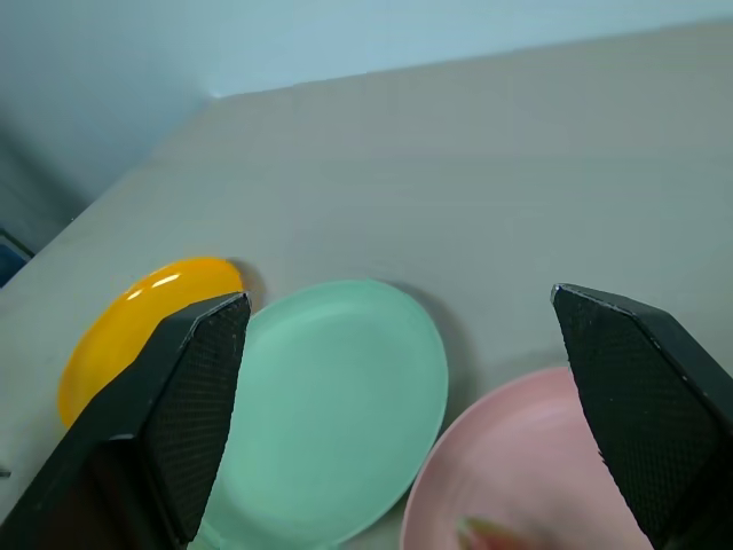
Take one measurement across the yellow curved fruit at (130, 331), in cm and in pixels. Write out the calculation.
True size ≈ 18.9 cm
Opposite edges: (58, 389), (222, 260)
Size in the image = √((222 - 58)² + (389 - 260)²) = 209 px
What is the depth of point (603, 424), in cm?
8.2
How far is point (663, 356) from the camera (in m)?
0.067
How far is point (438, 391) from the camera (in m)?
0.272
